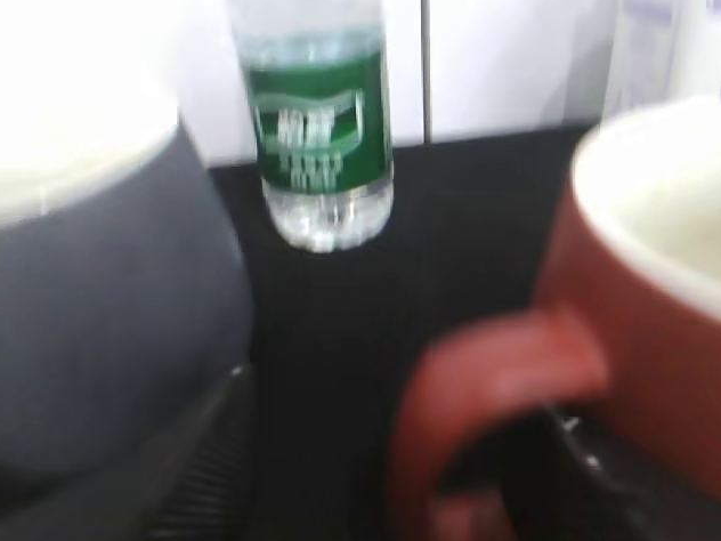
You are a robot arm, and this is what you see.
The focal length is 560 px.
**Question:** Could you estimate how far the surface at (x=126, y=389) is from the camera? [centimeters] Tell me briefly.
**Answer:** Somewhere near 14.3 cm.

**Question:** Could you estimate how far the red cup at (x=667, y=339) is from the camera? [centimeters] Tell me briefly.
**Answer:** Somewhere near 8.4 cm.

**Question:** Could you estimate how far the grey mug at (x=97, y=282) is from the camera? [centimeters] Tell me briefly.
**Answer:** Somewhere near 12.8 cm.

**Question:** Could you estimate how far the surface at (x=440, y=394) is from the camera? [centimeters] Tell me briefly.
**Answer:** Somewhere near 9.7 cm.

